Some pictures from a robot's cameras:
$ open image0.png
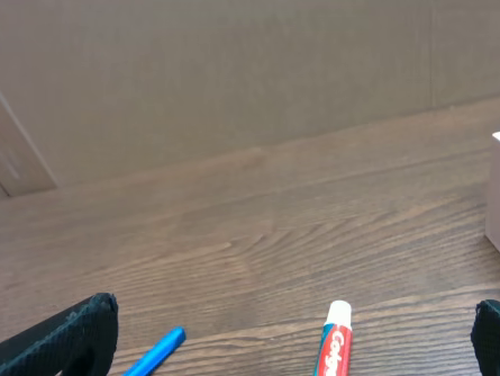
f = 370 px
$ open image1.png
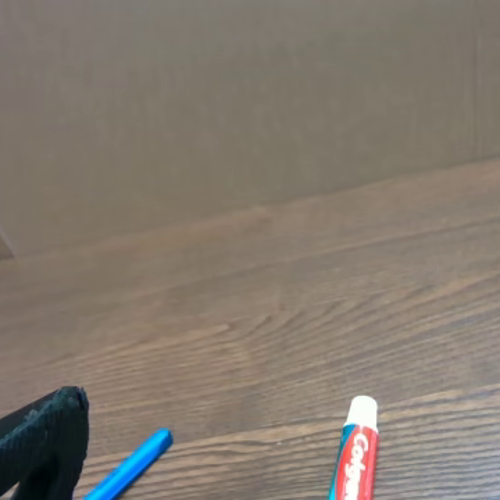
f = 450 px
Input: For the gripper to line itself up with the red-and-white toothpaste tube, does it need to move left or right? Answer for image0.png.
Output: right
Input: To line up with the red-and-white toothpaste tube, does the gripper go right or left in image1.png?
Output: right
